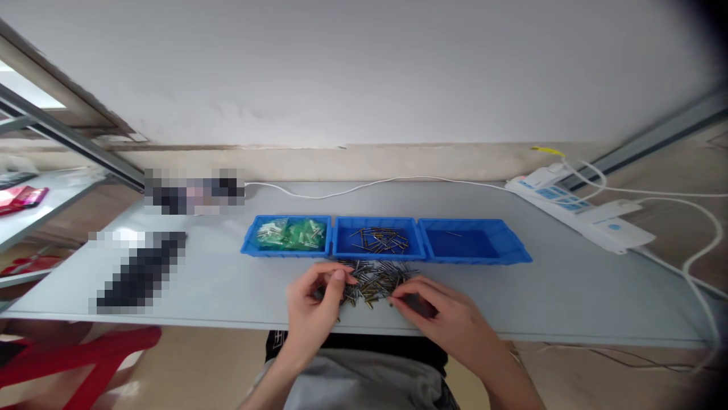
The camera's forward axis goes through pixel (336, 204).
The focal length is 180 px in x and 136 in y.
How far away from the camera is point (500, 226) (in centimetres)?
31.2

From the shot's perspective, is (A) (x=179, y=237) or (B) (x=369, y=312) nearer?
(B) (x=369, y=312)

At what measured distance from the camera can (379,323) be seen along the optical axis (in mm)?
251

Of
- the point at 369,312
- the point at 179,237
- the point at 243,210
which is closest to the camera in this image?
the point at 369,312

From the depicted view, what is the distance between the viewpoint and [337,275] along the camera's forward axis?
0.741ft

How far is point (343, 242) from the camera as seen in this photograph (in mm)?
347

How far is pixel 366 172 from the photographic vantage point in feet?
1.458

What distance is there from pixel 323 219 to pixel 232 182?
26.4cm

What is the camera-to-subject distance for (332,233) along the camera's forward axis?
312 mm

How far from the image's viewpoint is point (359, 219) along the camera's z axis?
1.127 ft

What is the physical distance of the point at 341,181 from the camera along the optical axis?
477 millimetres

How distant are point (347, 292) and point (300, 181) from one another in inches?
13.53

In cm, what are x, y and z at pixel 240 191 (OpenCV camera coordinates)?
(-23.8, -4.2, 43.9)

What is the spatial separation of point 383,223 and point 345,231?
0.078 metres

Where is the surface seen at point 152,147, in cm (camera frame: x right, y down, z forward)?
(-42.3, -17.1, 40.7)

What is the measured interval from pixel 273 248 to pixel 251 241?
4.1 cm

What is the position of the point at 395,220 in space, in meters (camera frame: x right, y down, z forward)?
(0.109, 0.039, 0.333)

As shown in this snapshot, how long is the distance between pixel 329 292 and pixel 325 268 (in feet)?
0.114

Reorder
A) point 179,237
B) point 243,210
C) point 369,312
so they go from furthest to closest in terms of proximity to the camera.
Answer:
1. point 243,210
2. point 179,237
3. point 369,312

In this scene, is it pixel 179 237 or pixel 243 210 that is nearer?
pixel 179 237

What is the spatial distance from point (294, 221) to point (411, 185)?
320 millimetres

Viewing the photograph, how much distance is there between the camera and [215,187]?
0.407 meters
